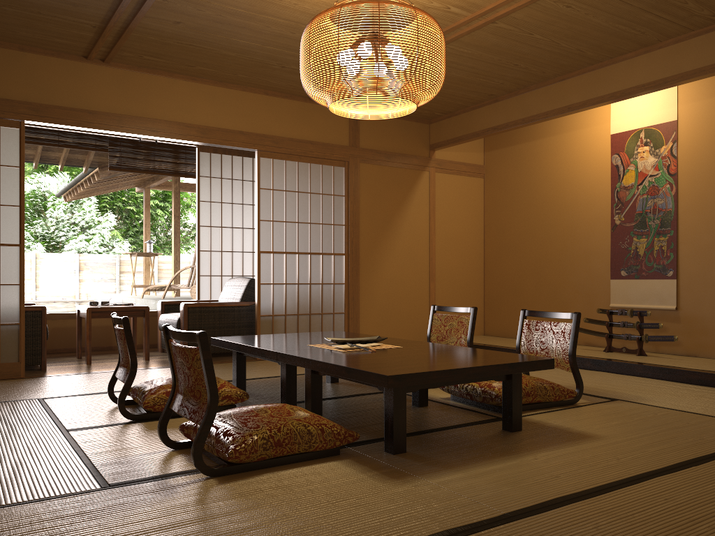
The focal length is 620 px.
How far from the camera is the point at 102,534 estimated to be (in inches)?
69.9

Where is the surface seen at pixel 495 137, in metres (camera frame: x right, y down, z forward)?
(1.59, -1.64, 7.12)

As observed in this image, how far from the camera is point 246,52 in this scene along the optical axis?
4798mm

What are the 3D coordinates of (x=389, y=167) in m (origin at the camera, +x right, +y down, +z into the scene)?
(0.33, -1.18, 6.51)

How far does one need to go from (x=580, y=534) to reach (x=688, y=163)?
14.6 ft

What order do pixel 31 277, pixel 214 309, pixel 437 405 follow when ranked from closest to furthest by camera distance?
pixel 437 405
pixel 214 309
pixel 31 277

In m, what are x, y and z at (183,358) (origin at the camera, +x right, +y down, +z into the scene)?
(-0.68, 0.31, 2.43)

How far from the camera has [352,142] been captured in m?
6.25

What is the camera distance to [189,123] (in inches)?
210

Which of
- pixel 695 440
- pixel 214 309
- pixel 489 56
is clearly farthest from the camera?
pixel 214 309

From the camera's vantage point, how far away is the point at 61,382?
4.47m

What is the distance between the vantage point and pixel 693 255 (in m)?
5.21

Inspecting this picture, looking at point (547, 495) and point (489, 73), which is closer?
point (547, 495)

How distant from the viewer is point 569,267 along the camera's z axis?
20.5 ft

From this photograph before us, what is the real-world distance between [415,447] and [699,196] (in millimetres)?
3857

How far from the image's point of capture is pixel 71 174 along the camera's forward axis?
1876 cm

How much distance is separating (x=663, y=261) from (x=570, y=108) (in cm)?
157

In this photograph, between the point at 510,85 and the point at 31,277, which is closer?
the point at 510,85

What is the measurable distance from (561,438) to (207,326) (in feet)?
12.4

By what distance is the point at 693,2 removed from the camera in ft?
12.9

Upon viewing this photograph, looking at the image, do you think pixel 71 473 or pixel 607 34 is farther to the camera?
pixel 607 34

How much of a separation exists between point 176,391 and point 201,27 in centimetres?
281

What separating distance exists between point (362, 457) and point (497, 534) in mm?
870
